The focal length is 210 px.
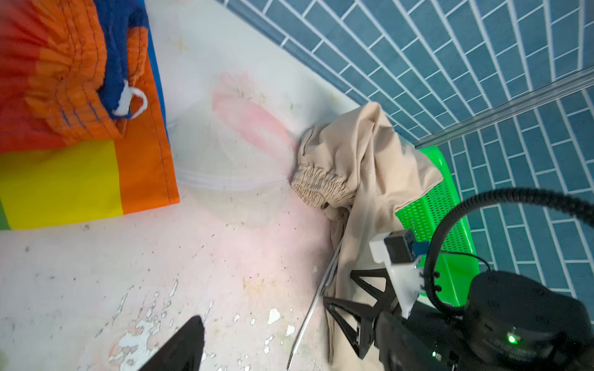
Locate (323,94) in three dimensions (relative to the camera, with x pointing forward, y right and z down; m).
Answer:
(0.477, 0.077, -0.227)

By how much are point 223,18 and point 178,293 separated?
1.288 ft

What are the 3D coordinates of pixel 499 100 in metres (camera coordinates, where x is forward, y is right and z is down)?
(0.595, 0.599, -0.265)

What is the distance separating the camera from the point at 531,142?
0.576 meters

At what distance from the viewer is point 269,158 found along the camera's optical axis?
13.49 inches

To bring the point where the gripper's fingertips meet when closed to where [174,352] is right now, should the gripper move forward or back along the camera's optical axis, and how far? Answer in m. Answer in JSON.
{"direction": "back", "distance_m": 0.023}

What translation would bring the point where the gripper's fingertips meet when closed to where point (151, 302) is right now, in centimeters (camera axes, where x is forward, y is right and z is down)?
(11.6, -13.9, 4.6)

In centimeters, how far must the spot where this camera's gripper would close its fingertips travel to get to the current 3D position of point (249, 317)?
20.4

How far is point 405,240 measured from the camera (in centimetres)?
24.1

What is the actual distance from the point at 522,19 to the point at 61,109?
70.4cm

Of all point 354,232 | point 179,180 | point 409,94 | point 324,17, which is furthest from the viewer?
point 409,94

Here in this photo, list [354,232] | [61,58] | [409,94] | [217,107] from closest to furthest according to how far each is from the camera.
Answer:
[61,58] → [217,107] → [354,232] → [409,94]

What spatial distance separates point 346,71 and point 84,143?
19.78 inches

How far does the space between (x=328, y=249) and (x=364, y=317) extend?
0.142 meters

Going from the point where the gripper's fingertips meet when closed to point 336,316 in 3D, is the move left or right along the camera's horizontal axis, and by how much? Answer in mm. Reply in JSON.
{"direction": "right", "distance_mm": 66}

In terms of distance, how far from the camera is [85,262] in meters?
0.187

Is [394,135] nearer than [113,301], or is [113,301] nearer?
[113,301]

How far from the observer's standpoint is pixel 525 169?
1.904 ft

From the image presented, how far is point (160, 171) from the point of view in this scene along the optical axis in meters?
0.222

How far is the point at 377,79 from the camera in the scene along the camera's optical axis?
1.689 feet

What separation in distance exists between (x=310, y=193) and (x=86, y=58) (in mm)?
296

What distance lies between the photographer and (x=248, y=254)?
11.24 inches

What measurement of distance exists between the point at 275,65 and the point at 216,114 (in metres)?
0.181

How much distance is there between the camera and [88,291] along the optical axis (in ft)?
0.605

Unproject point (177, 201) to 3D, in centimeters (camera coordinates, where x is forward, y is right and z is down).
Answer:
(22.6, -12.2, 0.1)

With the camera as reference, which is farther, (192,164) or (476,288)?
(192,164)
